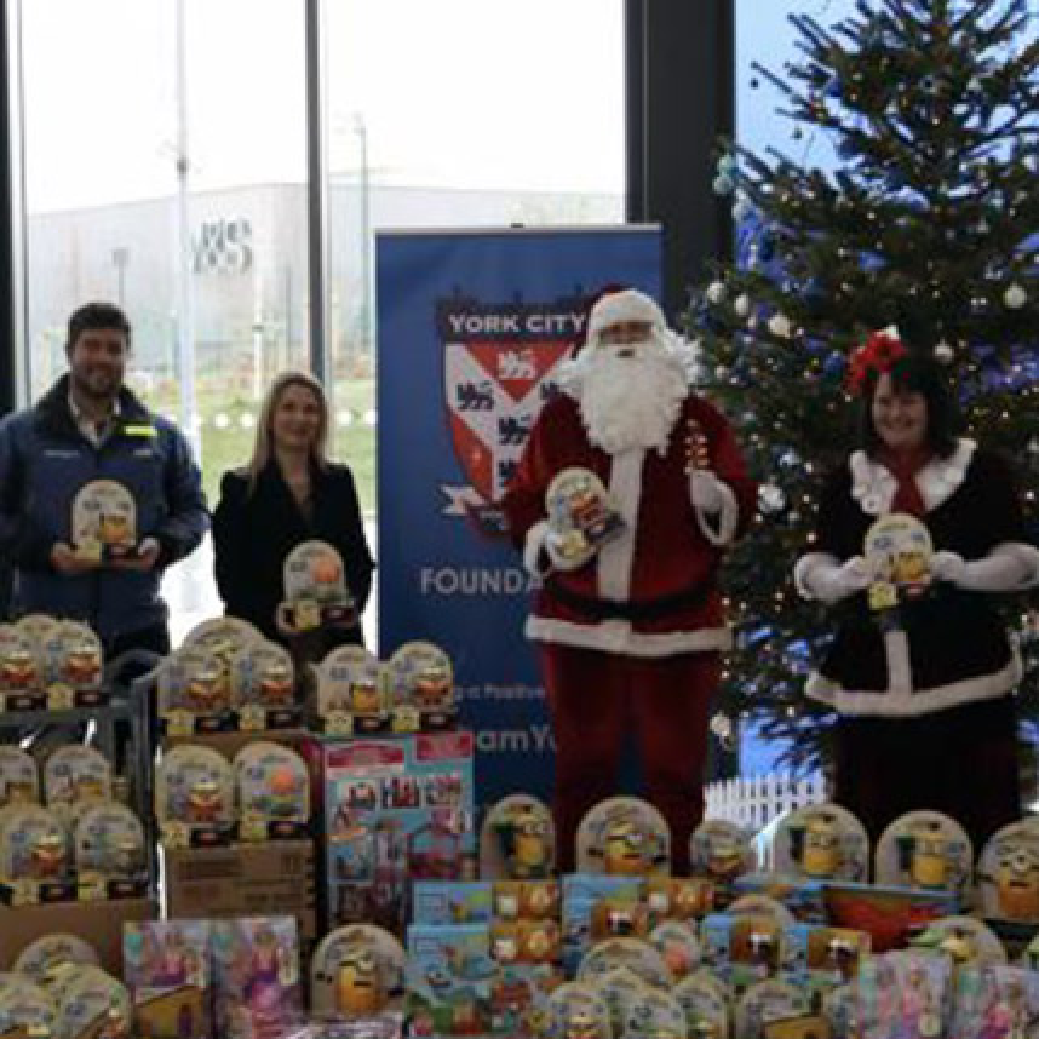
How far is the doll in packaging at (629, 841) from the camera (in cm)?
508.2
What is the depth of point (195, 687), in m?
5.215
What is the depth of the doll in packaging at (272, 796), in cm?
507.4
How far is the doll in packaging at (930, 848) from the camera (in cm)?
486.7
